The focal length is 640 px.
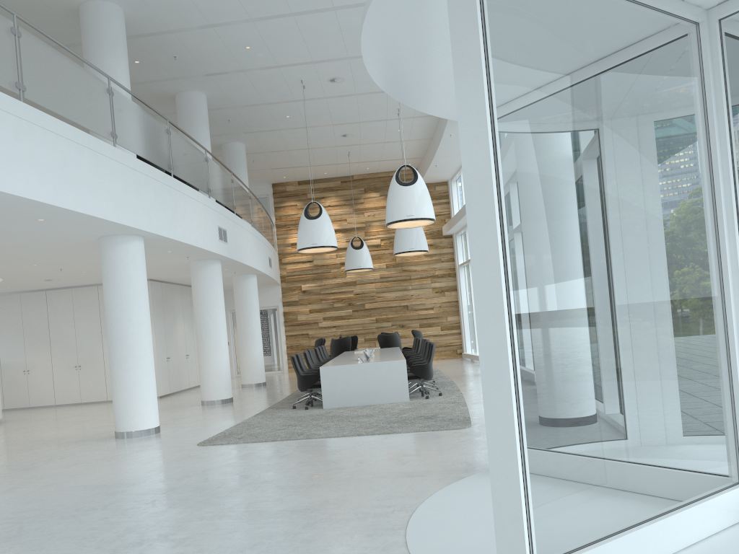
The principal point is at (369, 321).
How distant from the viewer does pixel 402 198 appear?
10.9 meters

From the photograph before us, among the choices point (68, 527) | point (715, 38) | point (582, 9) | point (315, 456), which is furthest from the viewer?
point (315, 456)

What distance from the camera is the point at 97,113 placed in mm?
8668

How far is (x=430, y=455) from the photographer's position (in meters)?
6.52

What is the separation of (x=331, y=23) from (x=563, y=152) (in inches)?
391

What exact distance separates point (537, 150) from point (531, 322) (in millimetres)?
681

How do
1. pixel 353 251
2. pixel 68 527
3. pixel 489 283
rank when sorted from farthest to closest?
pixel 353 251
pixel 68 527
pixel 489 283

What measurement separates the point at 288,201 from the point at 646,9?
2091 cm

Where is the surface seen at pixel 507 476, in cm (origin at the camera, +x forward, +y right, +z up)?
(271, 58, -66)

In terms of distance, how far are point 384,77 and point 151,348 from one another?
269 inches

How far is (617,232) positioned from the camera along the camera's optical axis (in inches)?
91.8

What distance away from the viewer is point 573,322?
246 centimetres

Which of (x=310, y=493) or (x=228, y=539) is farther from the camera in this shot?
(x=310, y=493)

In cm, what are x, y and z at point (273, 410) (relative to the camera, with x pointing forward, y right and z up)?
(1147, -171, -161)

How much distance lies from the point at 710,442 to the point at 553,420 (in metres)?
0.56

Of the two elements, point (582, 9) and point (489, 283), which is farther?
point (489, 283)

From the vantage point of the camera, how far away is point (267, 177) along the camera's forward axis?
21.6m

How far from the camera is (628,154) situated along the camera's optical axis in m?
2.30

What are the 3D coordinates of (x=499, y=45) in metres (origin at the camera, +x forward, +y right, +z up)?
(2.63, 0.53, 1.13)

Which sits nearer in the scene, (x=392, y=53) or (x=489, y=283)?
(x=489, y=283)

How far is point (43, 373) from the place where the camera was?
54.9 feet

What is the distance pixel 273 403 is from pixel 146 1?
7378 millimetres

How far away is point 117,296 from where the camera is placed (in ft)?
31.9
